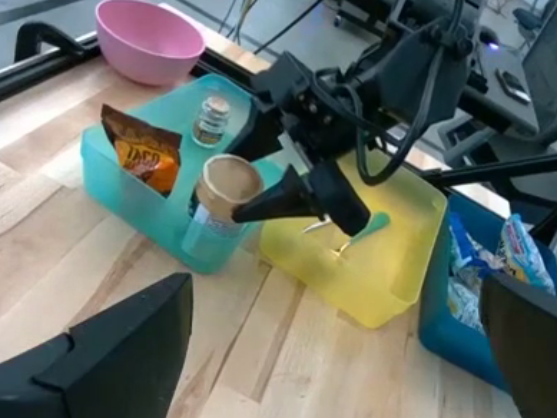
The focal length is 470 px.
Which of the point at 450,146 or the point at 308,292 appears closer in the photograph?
the point at 308,292

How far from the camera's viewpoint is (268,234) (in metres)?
0.505

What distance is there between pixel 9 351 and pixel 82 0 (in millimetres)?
2687

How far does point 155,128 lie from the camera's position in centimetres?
43.3

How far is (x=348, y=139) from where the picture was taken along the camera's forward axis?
40.3cm

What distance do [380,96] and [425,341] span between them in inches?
11.82

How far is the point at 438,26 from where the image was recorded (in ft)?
1.067

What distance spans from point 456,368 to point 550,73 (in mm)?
1828

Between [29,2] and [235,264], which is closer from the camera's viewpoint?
[235,264]

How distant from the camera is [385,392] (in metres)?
0.463

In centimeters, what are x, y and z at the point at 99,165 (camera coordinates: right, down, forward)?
(-17.5, -4.3, 46.4)

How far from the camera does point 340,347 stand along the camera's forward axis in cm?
47.9

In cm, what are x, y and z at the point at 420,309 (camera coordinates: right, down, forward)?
(17.5, 12.4, 56.3)

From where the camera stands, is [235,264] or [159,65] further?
[159,65]

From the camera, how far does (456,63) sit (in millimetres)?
329

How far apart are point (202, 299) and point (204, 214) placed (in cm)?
8.8

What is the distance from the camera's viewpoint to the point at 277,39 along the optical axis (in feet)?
9.728
